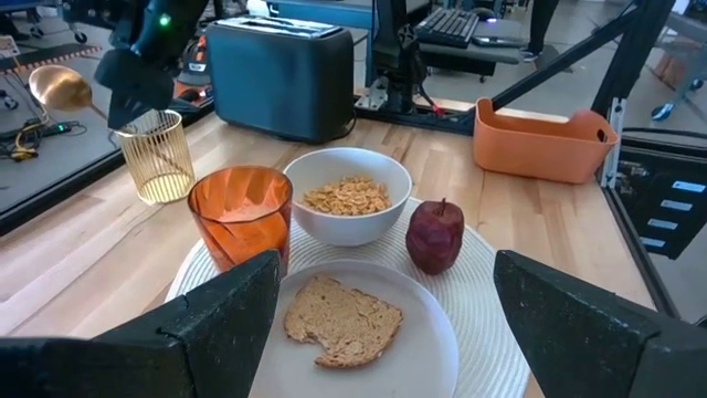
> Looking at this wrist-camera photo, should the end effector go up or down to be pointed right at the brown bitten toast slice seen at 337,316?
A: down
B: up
A
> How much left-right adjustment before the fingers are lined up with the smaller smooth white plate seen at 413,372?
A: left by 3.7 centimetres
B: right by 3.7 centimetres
B
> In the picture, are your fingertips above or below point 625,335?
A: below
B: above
B
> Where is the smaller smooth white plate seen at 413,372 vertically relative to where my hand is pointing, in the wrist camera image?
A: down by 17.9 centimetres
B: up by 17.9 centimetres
A
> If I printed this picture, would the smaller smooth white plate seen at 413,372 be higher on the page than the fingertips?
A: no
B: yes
A
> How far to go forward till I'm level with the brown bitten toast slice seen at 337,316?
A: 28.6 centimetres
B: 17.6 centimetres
B
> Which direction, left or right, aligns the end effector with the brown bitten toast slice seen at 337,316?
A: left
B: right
A
